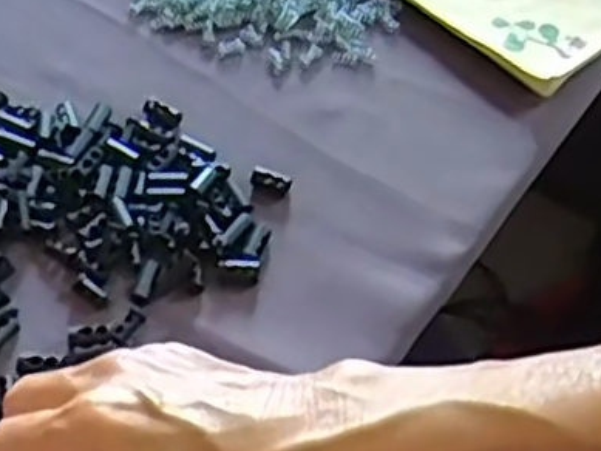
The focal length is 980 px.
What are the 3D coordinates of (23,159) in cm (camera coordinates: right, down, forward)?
(-12.8, -3.1, 46.3)

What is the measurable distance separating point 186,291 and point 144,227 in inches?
1.54

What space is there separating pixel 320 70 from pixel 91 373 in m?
0.239

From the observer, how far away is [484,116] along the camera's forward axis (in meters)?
0.496

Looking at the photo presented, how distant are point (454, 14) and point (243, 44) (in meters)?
0.115

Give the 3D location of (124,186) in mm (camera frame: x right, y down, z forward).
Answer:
(-80, -18, 454)

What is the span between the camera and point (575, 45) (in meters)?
0.510

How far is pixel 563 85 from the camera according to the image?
1.619 feet

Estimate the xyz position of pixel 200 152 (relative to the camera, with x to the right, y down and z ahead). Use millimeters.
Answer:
(-47, -36, 473)

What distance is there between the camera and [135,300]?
1.385 ft

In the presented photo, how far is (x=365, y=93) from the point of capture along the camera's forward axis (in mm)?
508

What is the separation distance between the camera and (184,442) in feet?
1.018

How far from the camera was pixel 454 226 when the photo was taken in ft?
1.482

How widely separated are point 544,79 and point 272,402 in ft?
0.834

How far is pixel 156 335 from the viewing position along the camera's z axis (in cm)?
41.4

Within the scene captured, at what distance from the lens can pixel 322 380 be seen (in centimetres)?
33.4

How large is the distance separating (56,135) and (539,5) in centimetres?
26.7

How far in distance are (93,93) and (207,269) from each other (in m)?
0.128
